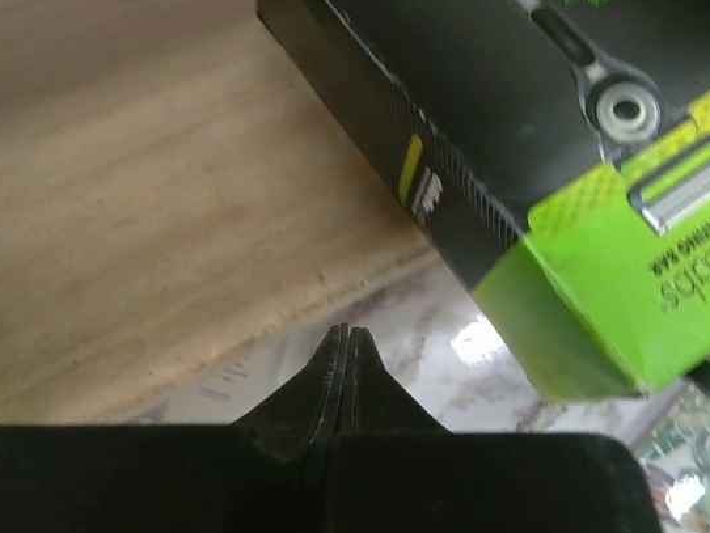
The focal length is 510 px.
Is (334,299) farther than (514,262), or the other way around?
(334,299)

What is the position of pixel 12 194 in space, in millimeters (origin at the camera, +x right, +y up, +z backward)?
(-118, 25, -179)

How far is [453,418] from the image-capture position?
36.2 centimetres

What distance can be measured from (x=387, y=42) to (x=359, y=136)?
0.134ft

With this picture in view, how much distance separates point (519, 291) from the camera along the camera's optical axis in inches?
5.18

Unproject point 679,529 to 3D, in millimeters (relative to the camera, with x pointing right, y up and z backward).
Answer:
(219, -177, -331)

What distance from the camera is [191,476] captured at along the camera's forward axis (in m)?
0.033

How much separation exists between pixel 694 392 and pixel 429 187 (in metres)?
0.331

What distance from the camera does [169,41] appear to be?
20.0 centimetres

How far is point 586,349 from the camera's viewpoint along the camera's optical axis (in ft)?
0.388

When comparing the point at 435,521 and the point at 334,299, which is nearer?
the point at 435,521

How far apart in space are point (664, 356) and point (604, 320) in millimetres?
15

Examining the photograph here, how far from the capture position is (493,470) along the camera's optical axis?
0.032 meters

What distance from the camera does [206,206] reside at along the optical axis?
178 millimetres

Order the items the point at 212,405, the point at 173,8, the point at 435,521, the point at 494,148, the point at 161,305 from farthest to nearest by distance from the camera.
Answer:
1. the point at 212,405
2. the point at 173,8
3. the point at 161,305
4. the point at 494,148
5. the point at 435,521

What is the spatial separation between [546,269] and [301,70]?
0.121 m

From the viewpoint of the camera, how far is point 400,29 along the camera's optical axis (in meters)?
0.138

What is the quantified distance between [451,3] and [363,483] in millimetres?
141

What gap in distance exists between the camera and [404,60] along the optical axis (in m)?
0.135

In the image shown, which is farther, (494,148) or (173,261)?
(173,261)

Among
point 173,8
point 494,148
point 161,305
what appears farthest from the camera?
point 173,8

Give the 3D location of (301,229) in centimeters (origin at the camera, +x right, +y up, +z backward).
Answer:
(-1.8, 1.2, -17.5)

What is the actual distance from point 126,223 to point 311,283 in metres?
0.066
